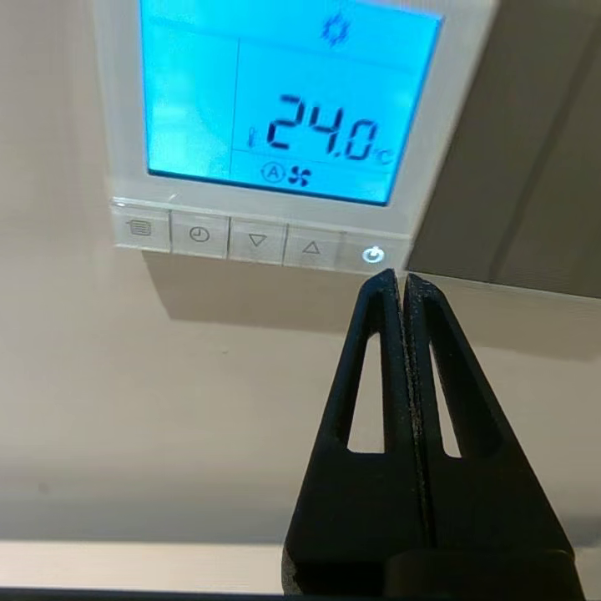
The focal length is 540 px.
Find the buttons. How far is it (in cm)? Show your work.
Pixel: (258, 239)
Endpoints: (229, 238), (284, 244)
Apparent size = sqrt((284 - 229)**2 + (244 - 238)**2) = 55 px
Real size ~ 1.6 cm
Depth = focal length * real size / apparent size = 540 * 1.6 / 55 = 15.7 cm
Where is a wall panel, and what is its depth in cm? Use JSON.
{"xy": [311, 123], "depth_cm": 13.5}
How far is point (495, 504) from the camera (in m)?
0.074
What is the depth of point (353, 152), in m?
0.141
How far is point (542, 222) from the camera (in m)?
0.162
